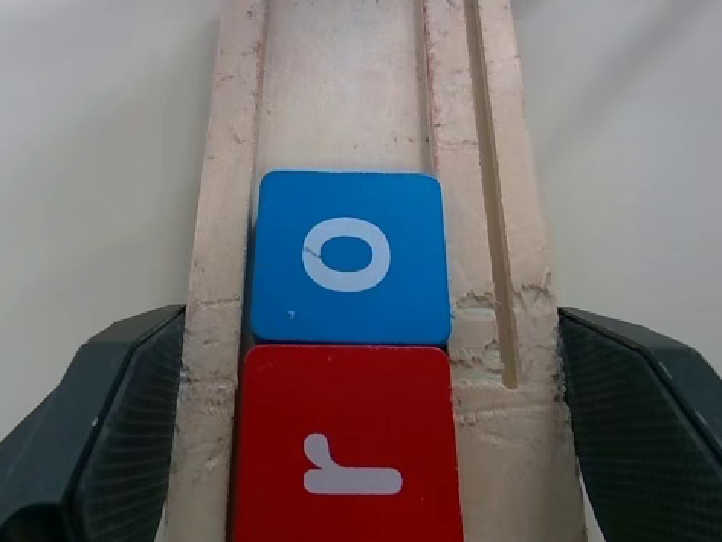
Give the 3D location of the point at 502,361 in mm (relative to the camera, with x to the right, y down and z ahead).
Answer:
(23, 15, 98)

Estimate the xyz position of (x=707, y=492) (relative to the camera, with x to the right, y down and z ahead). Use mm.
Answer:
(37, 24, 64)

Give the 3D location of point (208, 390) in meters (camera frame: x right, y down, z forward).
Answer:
(-0.024, 0.019, 0.093)

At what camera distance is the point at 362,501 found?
0.264 feet

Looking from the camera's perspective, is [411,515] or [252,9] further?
[252,9]

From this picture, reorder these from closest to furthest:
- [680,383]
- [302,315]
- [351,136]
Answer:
[680,383] < [302,315] < [351,136]

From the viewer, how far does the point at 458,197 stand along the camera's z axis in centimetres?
11.0

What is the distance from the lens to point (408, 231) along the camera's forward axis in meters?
0.098

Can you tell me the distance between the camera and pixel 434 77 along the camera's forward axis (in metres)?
0.126

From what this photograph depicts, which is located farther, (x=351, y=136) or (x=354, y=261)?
(x=351, y=136)

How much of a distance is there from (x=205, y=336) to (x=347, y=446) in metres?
0.030

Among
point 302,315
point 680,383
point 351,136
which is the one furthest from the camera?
point 351,136

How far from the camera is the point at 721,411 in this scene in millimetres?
68

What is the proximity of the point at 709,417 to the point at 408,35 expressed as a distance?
0.319 feet

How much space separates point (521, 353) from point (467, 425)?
0.59 inches

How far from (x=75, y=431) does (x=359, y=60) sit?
0.314 feet

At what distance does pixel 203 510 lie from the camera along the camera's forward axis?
0.084m

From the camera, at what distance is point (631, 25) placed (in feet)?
0.510

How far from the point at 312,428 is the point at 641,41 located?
0.129 metres

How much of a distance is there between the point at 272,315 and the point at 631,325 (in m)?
0.053

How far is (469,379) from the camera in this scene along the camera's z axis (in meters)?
0.096

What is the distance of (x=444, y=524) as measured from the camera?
0.080 m

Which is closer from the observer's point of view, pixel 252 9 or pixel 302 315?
pixel 302 315
